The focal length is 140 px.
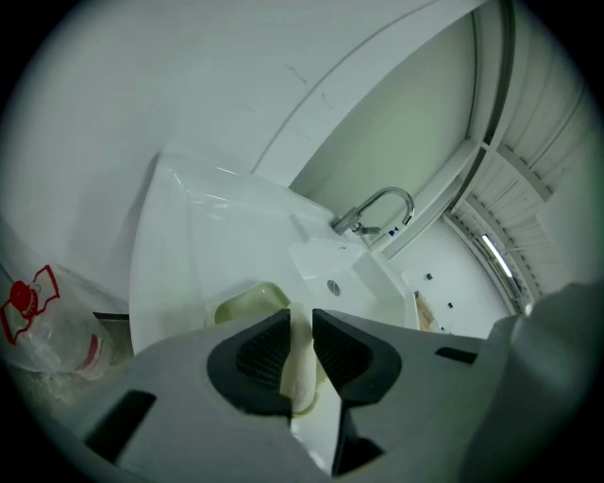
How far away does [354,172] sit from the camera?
0.62 meters

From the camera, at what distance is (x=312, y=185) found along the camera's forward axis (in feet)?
1.86

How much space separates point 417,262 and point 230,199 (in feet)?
18.55

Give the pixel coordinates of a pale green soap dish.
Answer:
(238,305)

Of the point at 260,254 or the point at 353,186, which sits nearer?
the point at 260,254

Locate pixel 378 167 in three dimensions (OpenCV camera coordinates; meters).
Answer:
(0.420, -0.402, 0.671)

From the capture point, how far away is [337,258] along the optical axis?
54.9cm

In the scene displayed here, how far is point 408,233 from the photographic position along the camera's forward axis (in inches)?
94.93

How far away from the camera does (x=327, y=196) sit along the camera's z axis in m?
0.67

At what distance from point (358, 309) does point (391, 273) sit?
387mm

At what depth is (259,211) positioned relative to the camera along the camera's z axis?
29.2cm

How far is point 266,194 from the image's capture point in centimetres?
29.3

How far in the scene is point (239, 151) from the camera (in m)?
0.22

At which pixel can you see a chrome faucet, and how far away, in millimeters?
(347, 221), 499 millimeters

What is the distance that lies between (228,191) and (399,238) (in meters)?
3.07

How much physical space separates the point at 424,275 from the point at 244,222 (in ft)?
18.96

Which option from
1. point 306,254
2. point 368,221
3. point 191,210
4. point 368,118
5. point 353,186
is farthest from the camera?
point 368,221

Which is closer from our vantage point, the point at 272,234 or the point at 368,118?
the point at 272,234

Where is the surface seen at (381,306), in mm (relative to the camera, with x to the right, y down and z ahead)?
(392, 320, 609)
